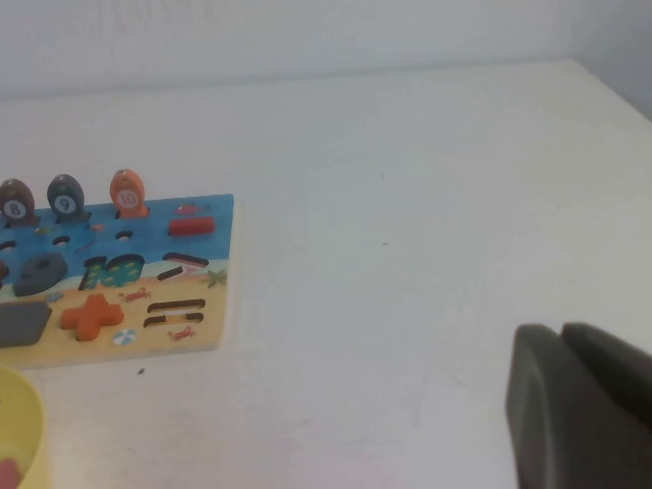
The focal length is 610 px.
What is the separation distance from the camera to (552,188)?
47.7 centimetres

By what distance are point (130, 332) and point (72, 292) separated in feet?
0.20

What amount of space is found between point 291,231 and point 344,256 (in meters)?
0.05

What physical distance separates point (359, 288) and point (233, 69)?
1.332 feet

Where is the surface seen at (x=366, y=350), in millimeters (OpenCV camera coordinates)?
(27, 56, 345)

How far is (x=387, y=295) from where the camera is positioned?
1.259ft

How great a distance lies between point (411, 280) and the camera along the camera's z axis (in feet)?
1.29

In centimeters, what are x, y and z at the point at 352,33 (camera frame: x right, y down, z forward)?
(3.9, -24.3, 68.5)

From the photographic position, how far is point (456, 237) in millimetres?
431

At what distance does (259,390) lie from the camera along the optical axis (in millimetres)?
326

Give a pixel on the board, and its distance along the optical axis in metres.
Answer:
(210, 246), 0.435 metres

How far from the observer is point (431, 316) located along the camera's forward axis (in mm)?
365

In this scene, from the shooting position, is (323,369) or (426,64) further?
(426,64)

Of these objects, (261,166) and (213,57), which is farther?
(213,57)

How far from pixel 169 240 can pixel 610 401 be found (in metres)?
0.39

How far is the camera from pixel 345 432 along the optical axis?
30.0 cm

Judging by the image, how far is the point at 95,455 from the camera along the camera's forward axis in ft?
0.98

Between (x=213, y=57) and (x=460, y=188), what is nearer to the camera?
(x=460, y=188)
